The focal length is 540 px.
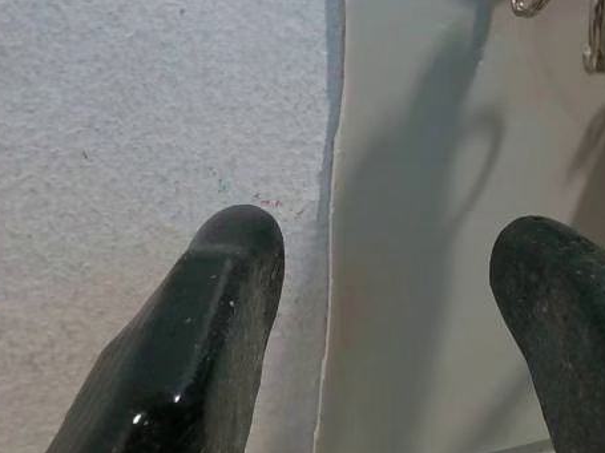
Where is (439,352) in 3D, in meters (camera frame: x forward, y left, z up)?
(0.203, -0.051, -0.047)

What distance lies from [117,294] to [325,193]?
68 millimetres

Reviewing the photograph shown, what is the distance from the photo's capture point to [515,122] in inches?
6.95

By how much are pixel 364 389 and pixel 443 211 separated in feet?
0.234

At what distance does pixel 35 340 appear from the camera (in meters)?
0.164

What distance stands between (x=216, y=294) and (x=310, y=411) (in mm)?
141

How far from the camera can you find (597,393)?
6.6 centimetres

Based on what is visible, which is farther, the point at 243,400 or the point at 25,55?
the point at 25,55

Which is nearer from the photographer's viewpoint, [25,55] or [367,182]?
[25,55]

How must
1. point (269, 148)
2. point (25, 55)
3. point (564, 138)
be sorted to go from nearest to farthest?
point (25, 55) → point (269, 148) → point (564, 138)

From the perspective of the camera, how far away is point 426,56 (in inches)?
6.34

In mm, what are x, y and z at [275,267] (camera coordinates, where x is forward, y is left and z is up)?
(100, 5, -7)

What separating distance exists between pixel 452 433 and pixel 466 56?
14.9 centimetres

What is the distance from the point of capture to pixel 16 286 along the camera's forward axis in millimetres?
157

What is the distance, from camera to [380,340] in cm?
19.4

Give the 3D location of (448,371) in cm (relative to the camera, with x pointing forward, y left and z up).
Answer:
(20.8, -5.6, -5.5)

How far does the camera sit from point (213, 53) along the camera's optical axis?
0.486ft

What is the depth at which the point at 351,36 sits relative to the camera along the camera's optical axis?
155mm

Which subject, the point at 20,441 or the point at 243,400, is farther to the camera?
the point at 20,441

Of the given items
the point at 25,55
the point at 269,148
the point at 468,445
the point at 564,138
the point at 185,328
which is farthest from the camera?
the point at 468,445

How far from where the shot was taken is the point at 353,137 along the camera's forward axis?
165 millimetres

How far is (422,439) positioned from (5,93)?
0.186 m
